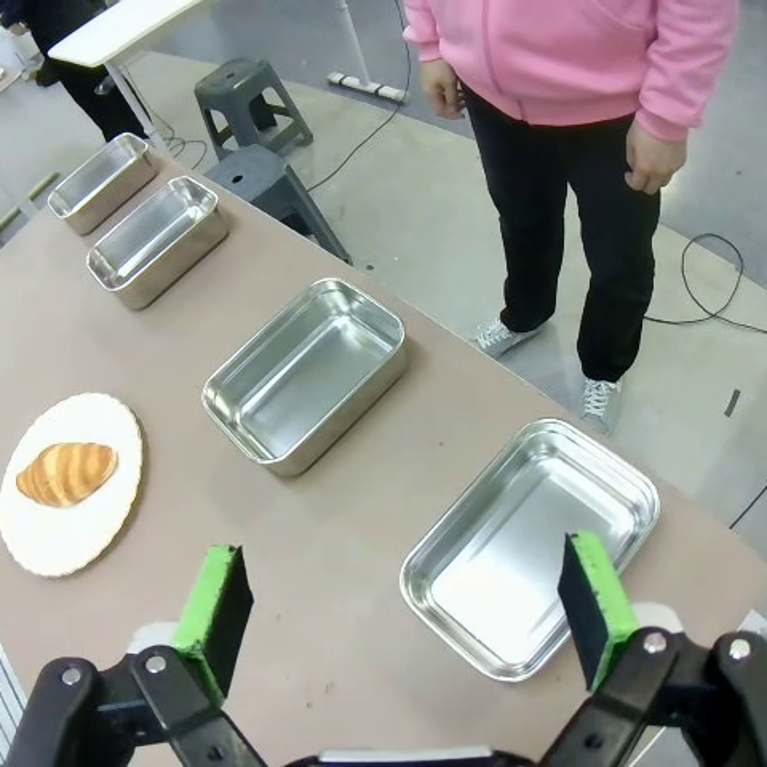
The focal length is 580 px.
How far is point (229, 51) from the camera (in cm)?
302.3
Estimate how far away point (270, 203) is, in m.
1.543
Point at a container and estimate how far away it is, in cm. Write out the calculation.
Location: (290, 392)
Edges: (238, 445), (379, 303)
Span in the image = sqrt((379 - 238)**2 + (445 - 303)**2) = 200 px
Actual span ~ 18.9 cm
Distance = focal length * actual span / span in the image = 580 * 18.9 / 200 = 54.8 cm
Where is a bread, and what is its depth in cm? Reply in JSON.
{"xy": [66, 472], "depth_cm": 56.6}
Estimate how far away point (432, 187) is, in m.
1.992
